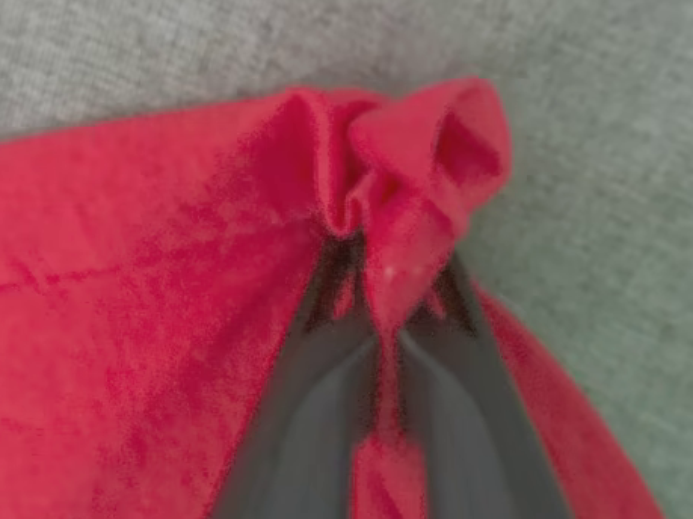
Need depth of pixel x=120, y=103 from the camera. Use cm.
8.6 cm
Kindly provide the distance between pixel x=2, y=11 and pixel x=189, y=65. Use cm.
2.2 cm
Judge whether pixel x=189, y=65 lies more than 21 cm away from the camera. Reply YES or NO.
NO
Let me know the depth of pixel x=2, y=11. Use cm.
8.2 cm
Work out how far pixel x=506, y=3 is from the camera's viewpoint. Use cm.
8.1 cm
Estimate depth: pixel x=106, y=53. Use cm.
8.4 cm
I want to know how far pixel x=284, y=276 is from the camera. Use cm.
9.5 cm
